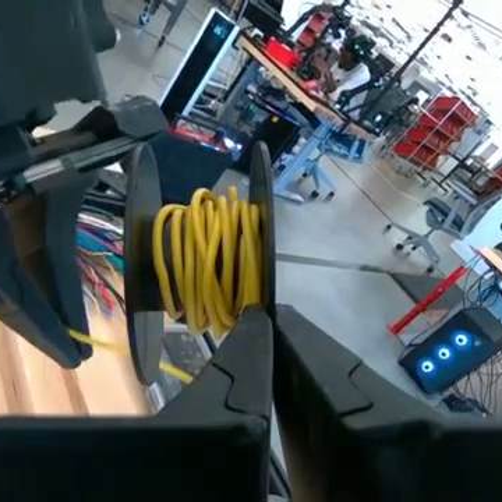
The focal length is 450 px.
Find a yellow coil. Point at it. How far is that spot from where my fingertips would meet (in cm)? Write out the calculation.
Where the fingertips would meet: pixel (268, 325), depth ≈ 10.9 cm
Yellow coil: pixel (215, 225), depth ≈ 12.5 cm
Ahead = object depth - fingertip depth = 12.5 - 10.9 = 1.6 cm
Right of the fingertips ≈ -1.3 cm
Down from the fingertips ≈ -2.5 cm
Total distance = √(ahead² + right² + down²) = √(1.6² + (-1.3)² + (-2.5)²) = 3.2 cm
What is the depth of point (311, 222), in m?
3.52
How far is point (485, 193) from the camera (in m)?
4.29
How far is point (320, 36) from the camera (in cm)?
331.2
